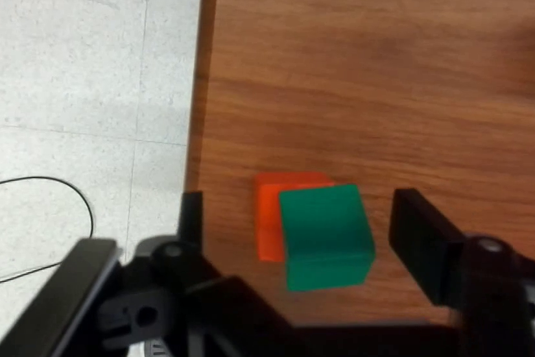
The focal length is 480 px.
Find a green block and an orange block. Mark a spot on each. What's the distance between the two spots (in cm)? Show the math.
Green block: pixel (327, 235), depth ≈ 16.4 cm
Orange block: pixel (272, 183), depth ≈ 18.2 cm
Offset in the image plane ≈ 2.4 cm
Depth offset = 18.2 - 16.4 = 1.8 cm
Distance = √(offset in the image plane² + depth offset²) = √(2.4² + 1.8²) = 3.0 cm
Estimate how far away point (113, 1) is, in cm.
91.7
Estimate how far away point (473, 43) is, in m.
0.198
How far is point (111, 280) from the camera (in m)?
0.109
